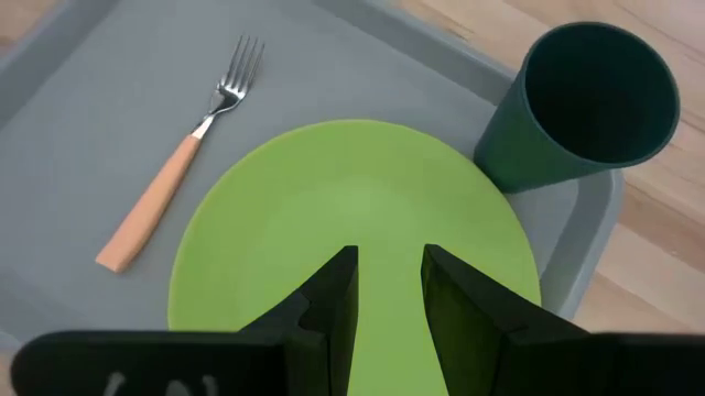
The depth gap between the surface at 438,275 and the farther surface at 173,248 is 171 millimeters.
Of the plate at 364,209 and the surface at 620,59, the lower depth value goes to the surface at 620,59.
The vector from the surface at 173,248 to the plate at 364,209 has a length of 141 millimeters.
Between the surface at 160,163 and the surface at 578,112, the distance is 298 millimeters.
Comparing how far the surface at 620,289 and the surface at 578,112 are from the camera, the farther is the surface at 620,289.
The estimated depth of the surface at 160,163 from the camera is 273 millimeters.
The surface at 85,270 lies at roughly 251 millimeters from the camera.
